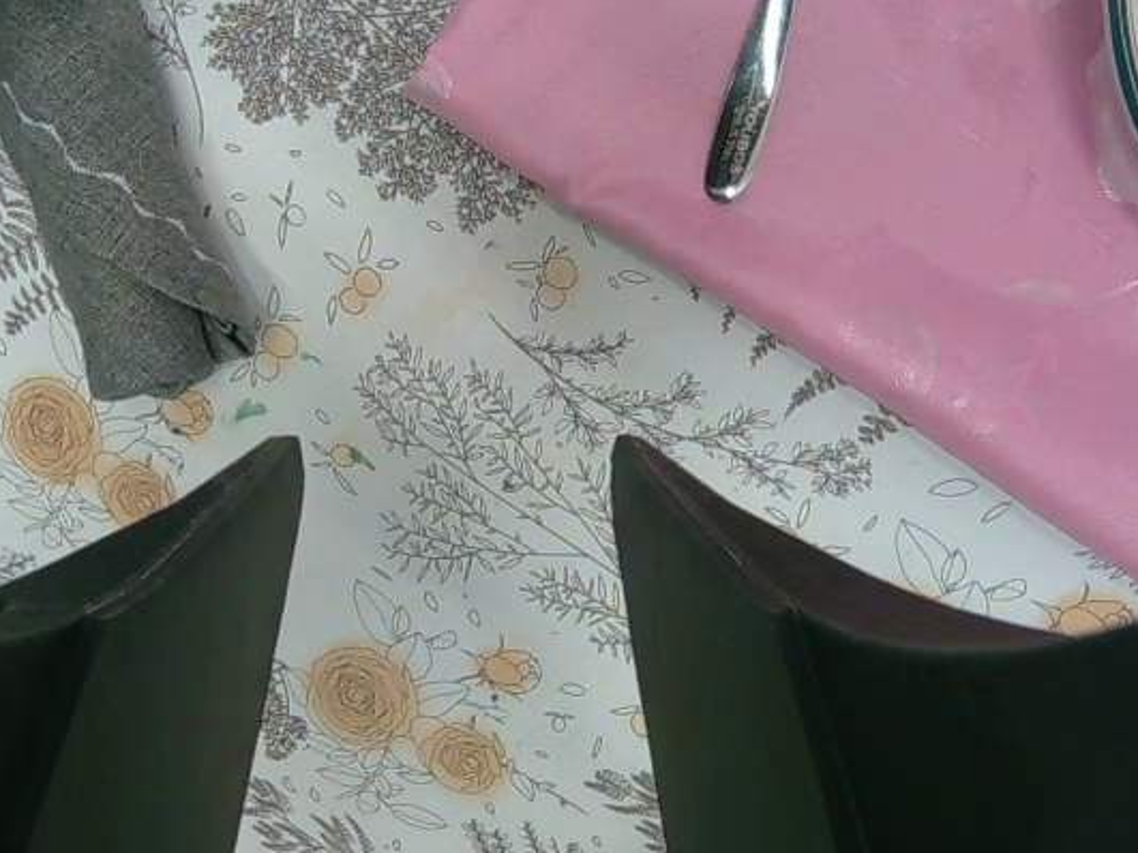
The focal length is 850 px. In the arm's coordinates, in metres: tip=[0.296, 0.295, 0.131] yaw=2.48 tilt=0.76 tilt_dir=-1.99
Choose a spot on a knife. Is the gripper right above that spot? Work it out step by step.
Knife: pixel (749, 103)
Going straight down, the gripper lands at: (542, 359)
Error right in the image: about 0.057 m
Error up in the image: about 0.073 m
Image right, in the arm's axes = (cos(yaw), sin(yaw)) = (cos(2.48), sin(2.48)) = (-0.789, 0.614)
Image up, in the arm's axes = (-sin(yaw), cos(yaw)) = (-0.614, -0.789)
Move = error right * image right + error up * image up = 0.057 * (-0.789, 0.614) + 0.073 * (-0.614, -0.789) = (-0.090, -0.023) m
Goal = tip + move = (0.296, 0.295) + (-0.090, -0.023) = (0.206, 0.272) m
Distance to move = sqrt((-0.090)^2 + (-0.023)^2) = 0.093 m
Lined up (within 0.02 m)? 0.093 >= 0.02, so no
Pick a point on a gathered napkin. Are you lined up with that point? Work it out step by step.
Gathered napkin: pixel (82, 112)
Going straight down, the gripper lands at: (542, 359)
Error right in the image: about -0.139 m
Error up in the image: about 0.076 m
Image right, in the arm's axes = (cos(yaw), sin(yaw)) = (cos(2.48), sin(2.48)) = (-0.789, 0.614)
Image up, in the arm's axes = (-sin(yaw), cos(yaw)) = (-0.614, -0.789)
Move = error right * image right + error up * image up = -0.139 * (-0.789, 0.614) + 0.076 * (-0.614, -0.789) = (0.063, -0.145) m
Goal = tip + move = (0.296, 0.295) + (0.063, -0.145) = (0.359, 0.150) m
Distance to move = sqrt(0.063^2 + (-0.145)^2) = 0.158 m
Lined up (within 0.02 m)? 0.158 >= 0.02, so no
